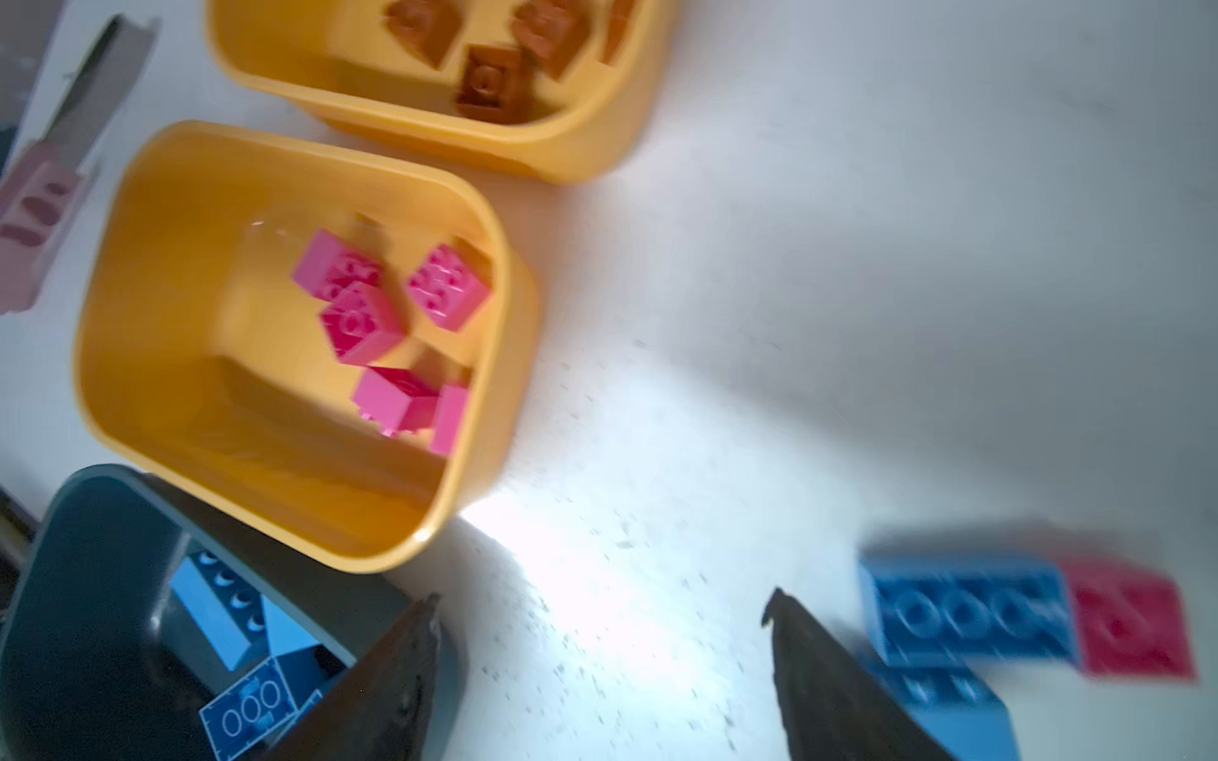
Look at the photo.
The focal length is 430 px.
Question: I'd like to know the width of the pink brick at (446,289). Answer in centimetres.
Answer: 3.6 centimetres.

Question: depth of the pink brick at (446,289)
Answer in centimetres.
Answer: 22.6 centimetres.

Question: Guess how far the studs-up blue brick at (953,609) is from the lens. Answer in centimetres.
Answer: 16.6 centimetres.

